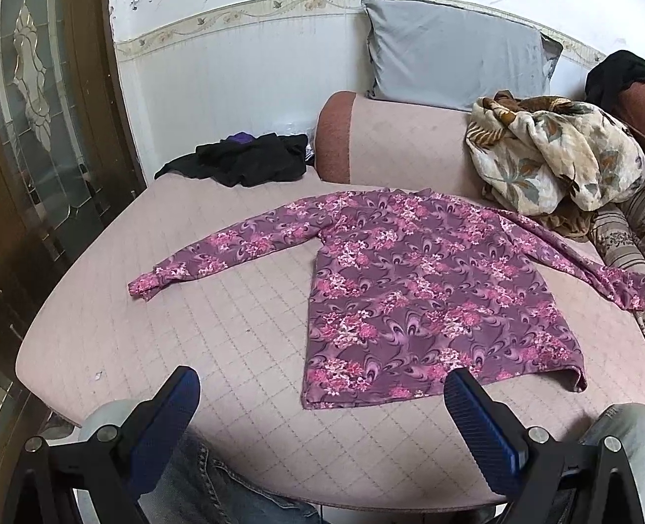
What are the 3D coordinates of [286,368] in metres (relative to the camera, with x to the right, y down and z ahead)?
(-0.047, 0.139, 0.379)

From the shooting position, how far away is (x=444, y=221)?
0.632 m

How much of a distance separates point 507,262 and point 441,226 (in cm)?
16.5

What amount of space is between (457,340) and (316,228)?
332mm

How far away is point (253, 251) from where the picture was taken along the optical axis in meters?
0.547

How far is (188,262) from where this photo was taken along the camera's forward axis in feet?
1.702

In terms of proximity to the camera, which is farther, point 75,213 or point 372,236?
point 75,213

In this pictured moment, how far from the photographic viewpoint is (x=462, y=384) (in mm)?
95

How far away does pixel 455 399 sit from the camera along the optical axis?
0.100 meters

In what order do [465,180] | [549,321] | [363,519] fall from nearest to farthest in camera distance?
[549,321]
[363,519]
[465,180]

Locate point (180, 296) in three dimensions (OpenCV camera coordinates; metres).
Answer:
(-0.244, 0.057, 0.482)

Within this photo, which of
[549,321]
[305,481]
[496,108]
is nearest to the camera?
[305,481]

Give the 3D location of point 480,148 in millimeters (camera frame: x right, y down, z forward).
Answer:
(424, -312, 701)

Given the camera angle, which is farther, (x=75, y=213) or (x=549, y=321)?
(x=75, y=213)

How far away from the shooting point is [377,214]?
611 millimetres

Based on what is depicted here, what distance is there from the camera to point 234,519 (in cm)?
22.3

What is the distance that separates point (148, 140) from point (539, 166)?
1.491m

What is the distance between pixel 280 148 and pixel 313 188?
153mm

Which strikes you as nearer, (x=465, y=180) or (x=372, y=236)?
(x=372, y=236)

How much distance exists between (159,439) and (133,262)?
0.610m

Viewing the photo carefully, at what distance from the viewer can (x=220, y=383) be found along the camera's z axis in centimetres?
35.9

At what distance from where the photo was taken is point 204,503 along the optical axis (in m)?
0.198

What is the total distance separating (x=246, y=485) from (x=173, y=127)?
4.357 ft
